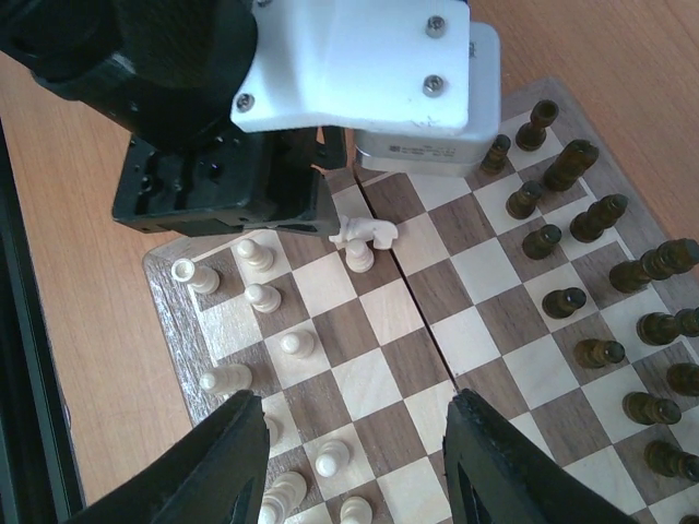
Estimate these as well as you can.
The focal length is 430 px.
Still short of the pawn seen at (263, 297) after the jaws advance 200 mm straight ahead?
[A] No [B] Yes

[A] No

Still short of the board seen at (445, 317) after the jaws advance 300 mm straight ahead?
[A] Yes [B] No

[B] No

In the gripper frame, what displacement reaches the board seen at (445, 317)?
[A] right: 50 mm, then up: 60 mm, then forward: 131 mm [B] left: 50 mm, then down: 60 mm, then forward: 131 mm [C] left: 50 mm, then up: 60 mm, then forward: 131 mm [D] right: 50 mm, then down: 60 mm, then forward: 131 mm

[D] right: 50 mm, then down: 60 mm, then forward: 131 mm

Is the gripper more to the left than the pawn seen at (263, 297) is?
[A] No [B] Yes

[A] No

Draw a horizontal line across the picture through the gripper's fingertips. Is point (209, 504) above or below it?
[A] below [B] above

[A] below

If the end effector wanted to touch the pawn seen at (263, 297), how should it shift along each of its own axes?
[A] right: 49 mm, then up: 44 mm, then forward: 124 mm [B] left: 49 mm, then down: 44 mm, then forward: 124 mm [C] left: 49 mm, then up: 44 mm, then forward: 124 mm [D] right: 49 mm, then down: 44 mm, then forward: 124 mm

[B] left: 49 mm, then down: 44 mm, then forward: 124 mm

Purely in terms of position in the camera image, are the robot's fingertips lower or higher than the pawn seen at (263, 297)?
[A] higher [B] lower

[B] lower

